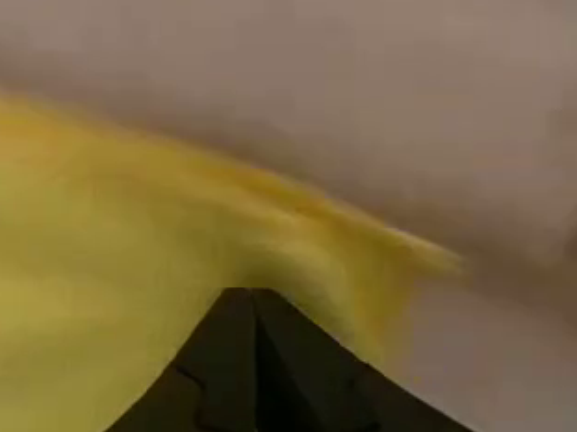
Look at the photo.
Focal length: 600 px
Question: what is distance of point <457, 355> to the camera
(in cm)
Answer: 11.8 cm

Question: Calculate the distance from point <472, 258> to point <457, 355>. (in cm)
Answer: 1.8 cm

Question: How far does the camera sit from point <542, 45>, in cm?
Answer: 11.8 cm

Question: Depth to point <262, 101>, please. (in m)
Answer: 0.110 m

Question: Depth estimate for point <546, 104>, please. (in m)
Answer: 0.118 m

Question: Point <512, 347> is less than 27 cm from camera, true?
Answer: yes

